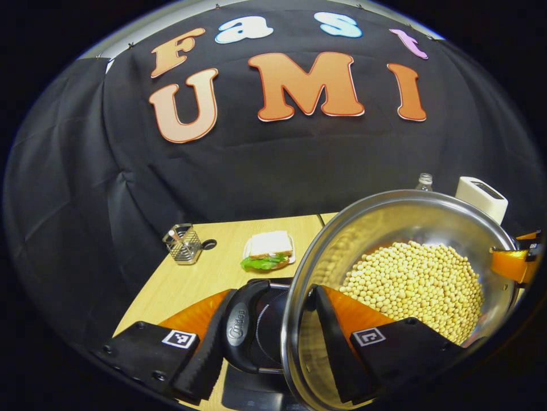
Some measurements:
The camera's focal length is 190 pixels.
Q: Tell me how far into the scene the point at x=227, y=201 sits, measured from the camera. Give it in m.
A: 0.731 m
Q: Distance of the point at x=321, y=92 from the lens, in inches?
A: 18.5 in
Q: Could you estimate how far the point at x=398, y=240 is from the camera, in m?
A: 0.196 m
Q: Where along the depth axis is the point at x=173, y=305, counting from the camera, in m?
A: 0.316 m
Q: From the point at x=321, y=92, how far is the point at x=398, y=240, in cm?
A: 54.3 cm
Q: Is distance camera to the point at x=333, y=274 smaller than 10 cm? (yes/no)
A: no
